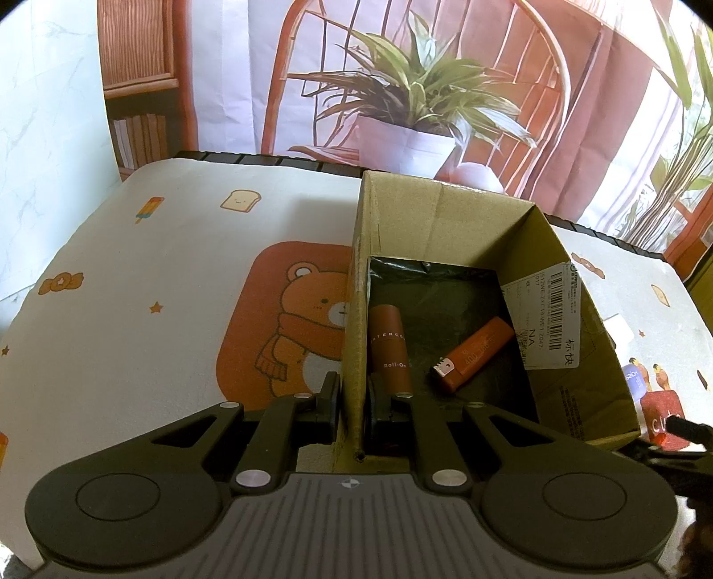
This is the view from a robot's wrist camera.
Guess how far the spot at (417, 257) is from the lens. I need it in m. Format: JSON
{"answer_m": 0.288}
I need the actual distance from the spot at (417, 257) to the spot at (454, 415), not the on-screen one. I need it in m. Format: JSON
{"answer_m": 0.217}
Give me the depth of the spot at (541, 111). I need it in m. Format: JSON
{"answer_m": 0.354}
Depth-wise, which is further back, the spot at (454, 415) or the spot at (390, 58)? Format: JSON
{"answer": "spot at (390, 58)"}
